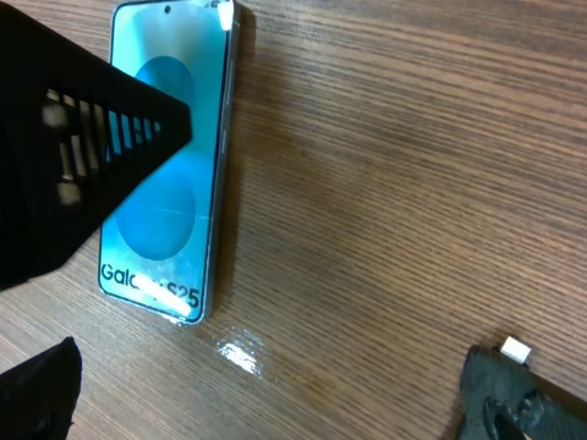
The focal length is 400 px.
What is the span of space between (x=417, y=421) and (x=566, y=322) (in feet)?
0.21

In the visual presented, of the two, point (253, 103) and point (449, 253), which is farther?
point (253, 103)

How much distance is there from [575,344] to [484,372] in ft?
0.24

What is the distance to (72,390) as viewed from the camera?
90mm

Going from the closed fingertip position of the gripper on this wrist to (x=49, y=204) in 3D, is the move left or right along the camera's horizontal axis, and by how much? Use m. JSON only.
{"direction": "left", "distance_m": 0.057}

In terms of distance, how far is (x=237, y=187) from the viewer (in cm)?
17.8

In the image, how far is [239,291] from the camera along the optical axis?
0.596ft

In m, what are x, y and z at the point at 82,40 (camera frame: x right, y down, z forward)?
(-0.113, -0.096, 0.205)

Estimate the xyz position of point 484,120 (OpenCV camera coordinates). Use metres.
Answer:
(0.066, -0.035, 0.141)

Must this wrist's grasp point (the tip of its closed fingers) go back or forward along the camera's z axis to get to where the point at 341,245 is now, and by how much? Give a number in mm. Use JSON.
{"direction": "forward", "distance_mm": 68}

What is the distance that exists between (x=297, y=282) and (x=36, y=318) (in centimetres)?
17.7

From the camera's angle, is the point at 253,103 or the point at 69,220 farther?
the point at 253,103

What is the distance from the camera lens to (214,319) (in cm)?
18.8

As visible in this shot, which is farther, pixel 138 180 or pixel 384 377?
pixel 384 377

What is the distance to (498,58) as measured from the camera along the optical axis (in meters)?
0.14

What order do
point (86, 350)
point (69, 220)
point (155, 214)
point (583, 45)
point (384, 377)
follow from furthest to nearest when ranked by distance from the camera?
point (86, 350) → point (155, 214) → point (384, 377) → point (583, 45) → point (69, 220)

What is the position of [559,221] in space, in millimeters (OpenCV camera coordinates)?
(88, 1, 136)

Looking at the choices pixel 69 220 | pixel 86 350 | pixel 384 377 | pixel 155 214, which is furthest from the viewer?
pixel 86 350

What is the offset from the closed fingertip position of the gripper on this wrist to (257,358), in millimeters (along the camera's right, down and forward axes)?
(-11, 29, 86)

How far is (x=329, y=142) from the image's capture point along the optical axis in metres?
0.16

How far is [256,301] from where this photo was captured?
0.18 m

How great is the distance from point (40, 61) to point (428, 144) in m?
0.12

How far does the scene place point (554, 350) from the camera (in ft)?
0.46

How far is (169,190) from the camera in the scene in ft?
0.59

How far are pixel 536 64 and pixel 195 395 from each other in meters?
0.20

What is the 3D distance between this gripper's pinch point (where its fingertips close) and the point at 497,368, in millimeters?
49
